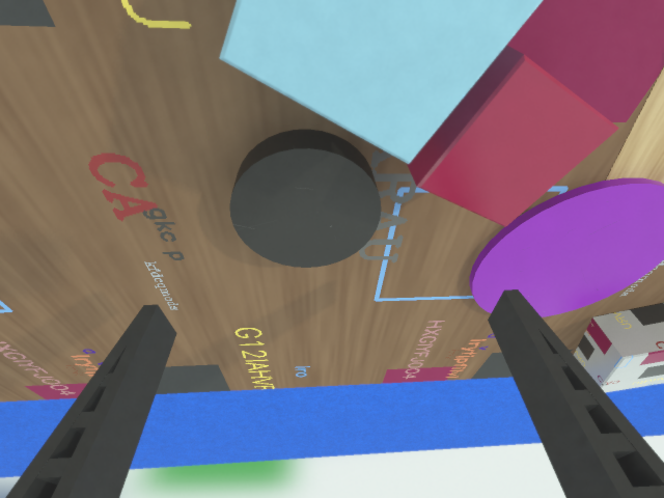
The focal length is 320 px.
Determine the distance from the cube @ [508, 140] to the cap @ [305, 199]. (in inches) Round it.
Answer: approx 2 in
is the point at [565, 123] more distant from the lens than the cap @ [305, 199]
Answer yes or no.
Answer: no
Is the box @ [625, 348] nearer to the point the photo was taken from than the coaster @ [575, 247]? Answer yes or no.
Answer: no
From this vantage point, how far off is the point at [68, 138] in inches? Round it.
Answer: About 4 in.
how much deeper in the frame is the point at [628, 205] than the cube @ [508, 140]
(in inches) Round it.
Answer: Just about 2 in.
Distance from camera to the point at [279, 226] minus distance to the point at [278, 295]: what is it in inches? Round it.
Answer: Estimated -2 in.
